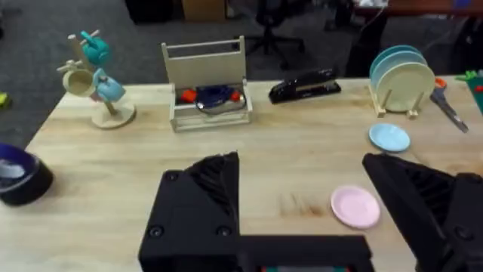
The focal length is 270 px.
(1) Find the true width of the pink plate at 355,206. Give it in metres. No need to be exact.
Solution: It measures about 0.08 meters.
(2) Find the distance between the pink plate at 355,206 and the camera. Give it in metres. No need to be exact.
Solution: That's 0.48 meters.
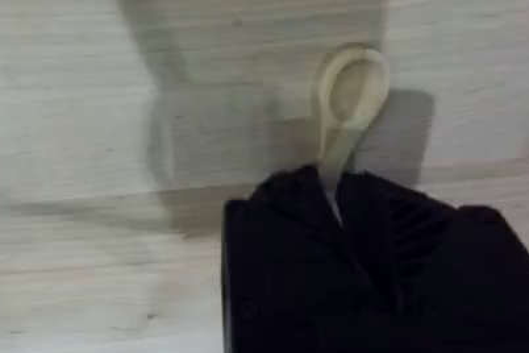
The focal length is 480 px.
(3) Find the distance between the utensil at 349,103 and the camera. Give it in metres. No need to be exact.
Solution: That's 0.18 meters.
